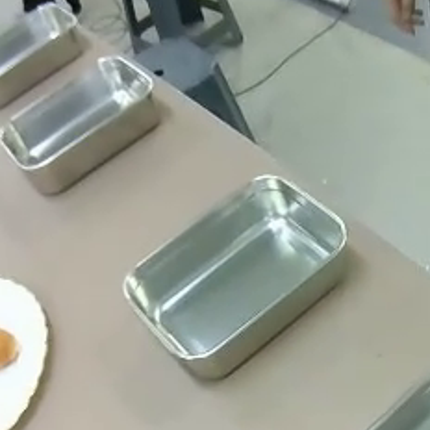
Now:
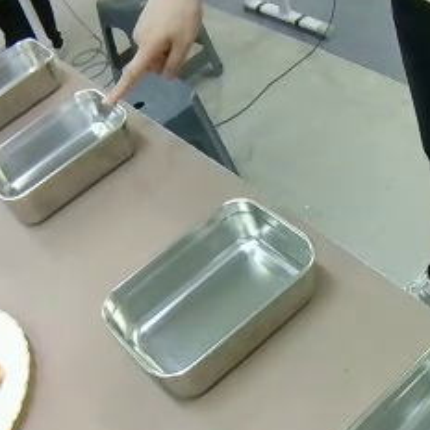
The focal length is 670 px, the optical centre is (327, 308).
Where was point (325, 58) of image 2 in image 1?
[346, 31]
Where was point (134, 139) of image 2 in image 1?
[158, 109]
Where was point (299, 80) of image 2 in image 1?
[320, 52]
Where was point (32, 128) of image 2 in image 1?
[53, 95]
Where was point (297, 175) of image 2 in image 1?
[315, 148]
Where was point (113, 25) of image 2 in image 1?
out of view
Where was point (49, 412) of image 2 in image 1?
[66, 389]
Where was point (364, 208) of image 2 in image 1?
[382, 184]
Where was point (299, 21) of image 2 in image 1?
out of view
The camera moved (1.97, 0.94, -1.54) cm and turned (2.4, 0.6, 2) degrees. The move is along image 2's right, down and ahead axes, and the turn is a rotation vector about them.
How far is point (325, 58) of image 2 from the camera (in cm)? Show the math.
Same point in image 1: (346, 31)
Lens distortion: too large to triangulate
Depth by eye ≈ 242.6 cm
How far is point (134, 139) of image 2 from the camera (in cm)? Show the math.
Same point in image 1: (158, 109)
Lens distortion: too large to triangulate
Depth by eye ≈ 81.7 cm
